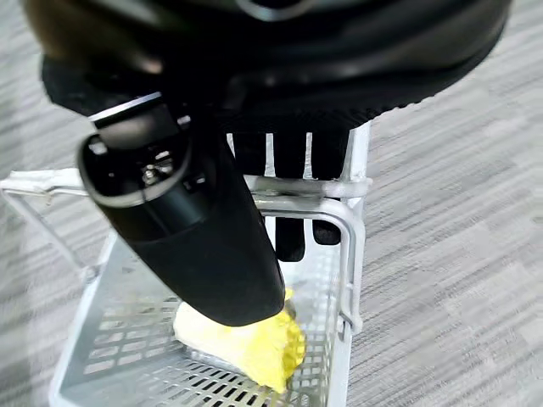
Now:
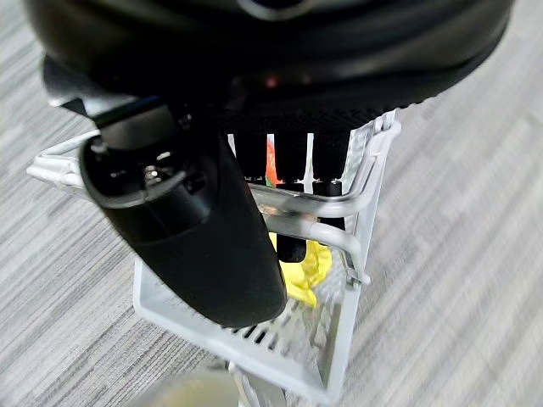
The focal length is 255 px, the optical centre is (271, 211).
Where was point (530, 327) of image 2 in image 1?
out of view
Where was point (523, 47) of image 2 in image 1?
out of view
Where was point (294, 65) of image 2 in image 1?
on the gripper
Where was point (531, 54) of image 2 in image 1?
out of view
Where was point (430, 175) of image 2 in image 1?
[512, 285]
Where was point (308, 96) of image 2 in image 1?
on the gripper
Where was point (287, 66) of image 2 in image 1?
on the gripper
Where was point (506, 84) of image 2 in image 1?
out of view
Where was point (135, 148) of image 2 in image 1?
on the gripper
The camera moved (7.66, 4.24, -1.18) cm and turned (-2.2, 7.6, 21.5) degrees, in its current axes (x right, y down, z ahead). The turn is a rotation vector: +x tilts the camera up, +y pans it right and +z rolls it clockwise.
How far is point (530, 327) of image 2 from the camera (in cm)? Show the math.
Match in image 1: out of view, so can't triangulate
Depth: about 52.9 cm
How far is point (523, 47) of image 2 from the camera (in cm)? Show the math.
Match in image 1: out of view, so can't triangulate
Depth: about 77.7 cm
